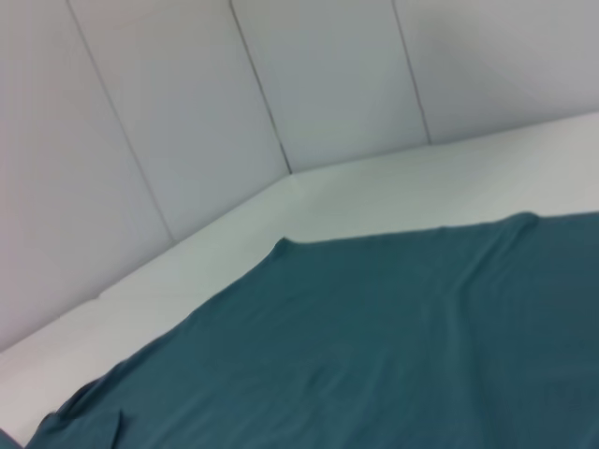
Tell me the distance from the camera to the spot at (476, 371). Use centimetres. No need to be exact. Answer: 41
Tell me if the spot at (418, 311) is beyond 100 centimetres from the camera. Return a boolean. Answer: false
Hey, which is nearer the camera, the spot at (314, 89) or the spot at (303, 239)? Answer: spot at (303, 239)
how far away is the spot at (515, 273) from the camera in this shot
Use centimetres. No need to be exact. Answer: 54
What distance is the spot at (460, 135) from the camera at (centimetres)? No need to be exact. Answer: 111
depth of the spot at (368, 151)
Use centimetres. No need to be exact. Answer: 125
The spot at (418, 311) is how far from the spot at (368, 151) (centimetres)? No need to be exact. Answer: 76
